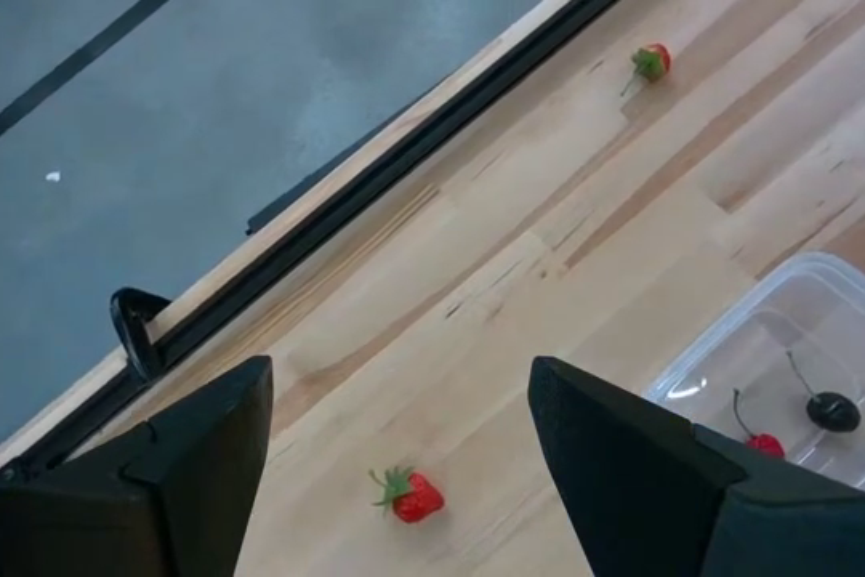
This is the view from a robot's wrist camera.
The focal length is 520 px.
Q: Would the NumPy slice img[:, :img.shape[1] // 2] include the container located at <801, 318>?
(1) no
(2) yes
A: 1
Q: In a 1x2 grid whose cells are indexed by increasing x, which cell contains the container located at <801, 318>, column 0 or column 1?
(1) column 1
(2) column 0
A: 1
